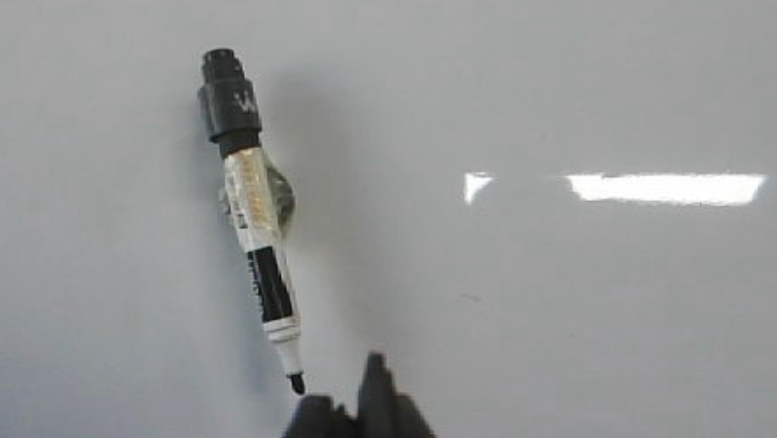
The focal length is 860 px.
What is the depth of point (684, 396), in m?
0.35
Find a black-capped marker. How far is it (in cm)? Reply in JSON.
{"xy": [254, 240], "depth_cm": 33.3}
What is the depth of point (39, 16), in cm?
36.5
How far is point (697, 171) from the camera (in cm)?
35.1
